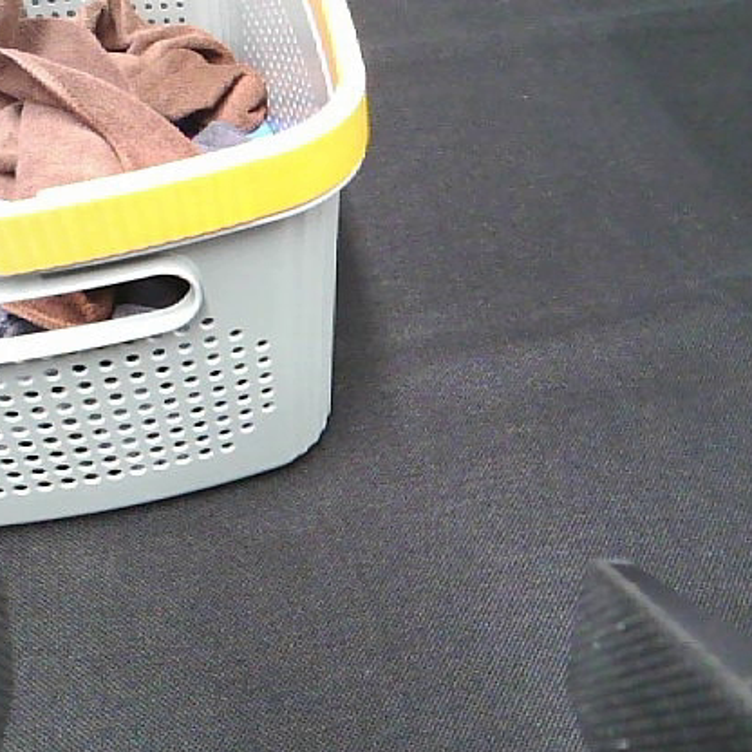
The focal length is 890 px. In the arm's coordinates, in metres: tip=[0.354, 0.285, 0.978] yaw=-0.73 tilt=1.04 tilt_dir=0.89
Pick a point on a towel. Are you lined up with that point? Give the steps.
Towel: pixel (60, 107)
Spot straight below the gripper: below the picture
Offset right in the picture: about -0.114 m
Offset up in the picture: about 0.316 m
Picture right, in the arm's axes = (cos(yaw), sin(yaw)) = (cos(-0.73), sin(-0.73)) = (0.745, -0.667)
Picture up, in the arm's axes = (-sin(yaw), cos(yaw)) = (0.667, 0.745)
Move = offset right * picture right + offset up * picture up = -0.114 * (0.745, -0.667) + 0.316 * (0.667, 0.745) = (0.126, 0.311) m
Goal = tip + move = (0.354, 0.285) + (0.126, 0.311) = (0.480, 0.596) m
Distance to move = sqrt(0.126^2 + 0.311^2) = 0.336 m
Lined up (within 0.02 m)? 0.336 >= 0.02, so no
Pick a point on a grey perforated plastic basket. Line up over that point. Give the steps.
Grey perforated plastic basket: pixel (75, 407)
Spot straight below the gripper: below the picture
Offset right in the picture: about -0.092 m
Offset up in the picture: about 0.162 m
Picture right, in the arm's axes = (cos(yaw), sin(yaw)) = (cos(-0.73), sin(-0.73)) = (0.745, -0.667)
Picture up, in the arm's axes = (-sin(yaw), cos(yaw)) = (0.667, 0.745)
Move = offset right * picture right + offset up * picture up = -0.092 * (0.745, -0.667) + 0.162 * (0.667, 0.745) = (0.040, 0.182) m
Goal = tip + move = (0.354, 0.285) + (0.040, 0.182) = (0.394, 0.467) m
Distance to move = sqrt(0.040^2 + 0.182^2) = 0.186 m
Lined up to begin with (within 0.02 m)? 0.186 >= 0.02, so no
